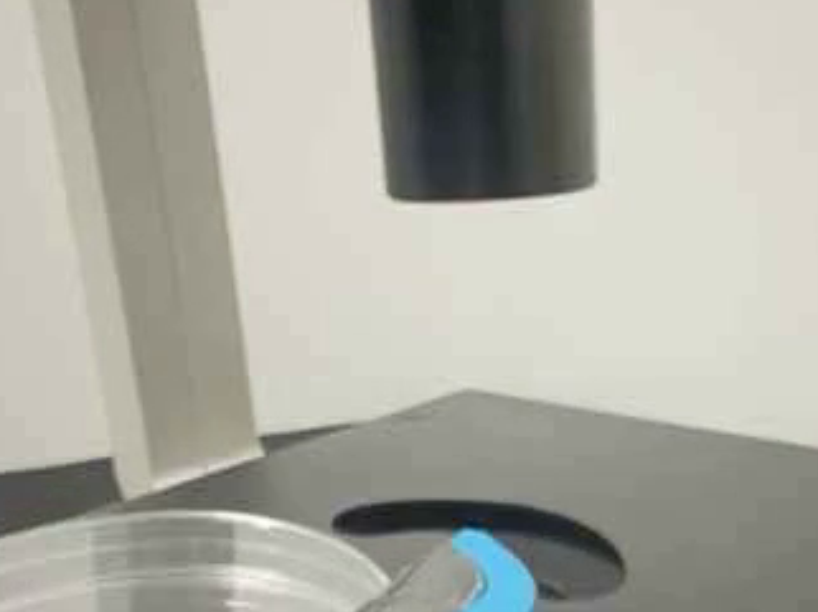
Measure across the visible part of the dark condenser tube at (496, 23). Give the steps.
True span ≈ 4.5 cm
Opposite edges: (370, 25), (589, 23)
Span in the image = √((589 - 370)² + (25 - 23)²) = 219 px
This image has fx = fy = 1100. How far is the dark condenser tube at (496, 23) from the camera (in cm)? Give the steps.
Distance = focal length × true span / span in the image = 1100 × 4.5 / 219 = 22.6 cm
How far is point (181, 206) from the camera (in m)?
0.351
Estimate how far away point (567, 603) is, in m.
0.236
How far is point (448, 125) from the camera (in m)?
0.228
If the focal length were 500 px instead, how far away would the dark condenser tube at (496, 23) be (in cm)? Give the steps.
Distance = focal length × true span / span in the image = 500 × 4.5 / 219 = 10.3 cm
